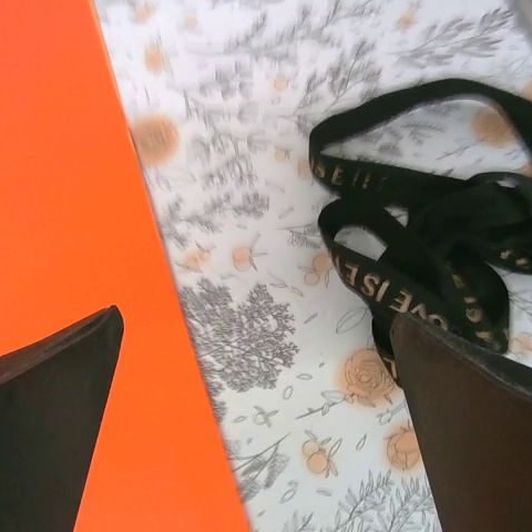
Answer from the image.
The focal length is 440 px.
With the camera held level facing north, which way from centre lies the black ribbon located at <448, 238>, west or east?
east
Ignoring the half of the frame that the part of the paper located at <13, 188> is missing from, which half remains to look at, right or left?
left
